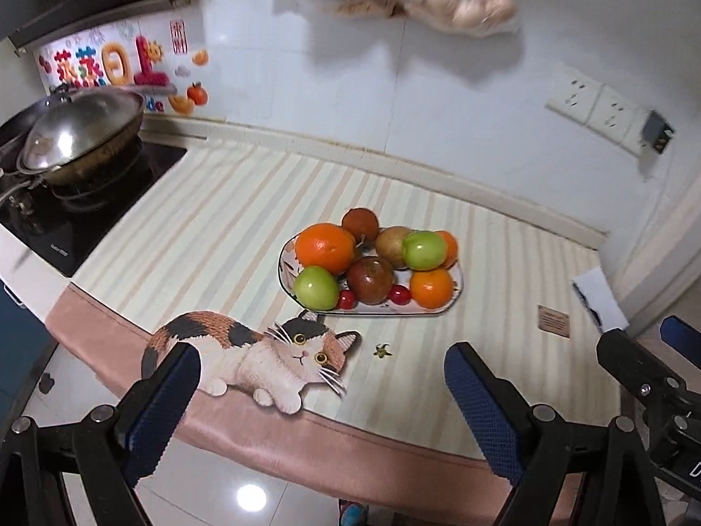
Q1. If the dark red apple @ (x=370, y=280) had to go to where the oval white plate @ (x=455, y=289) is, what would the move be in the camera's left/right, up/down and forward/back directions? Give it in metres. No need to be exact. Positive means right and up and forward.
A1. +0.14, -0.02, +0.03

Q2. In comparison with the lidded wok, is the dark red apple positioned left or right in the photo?
A2. right

Q3. Answer right or left: where is the brown fruit @ (x=360, y=223) relative to the lidded wok in the photo?
A3. right

Q4. Is the width of the dark red apple smaller than 0.029 metres? (yes/no)
A4. no

Q5. Left or right: which way does the lidded wok travel to reach the small leaf scrap in this shot?
A5. right

Q6. Which way, up or down in the image, would the oval white plate @ (x=455, y=289) have to slide to end up at the lidded wok?
A6. up

Q7. Image-space vertical direction needed to move the lidded wok onto the brown fruit @ (x=360, y=223): up or down?
A7. down

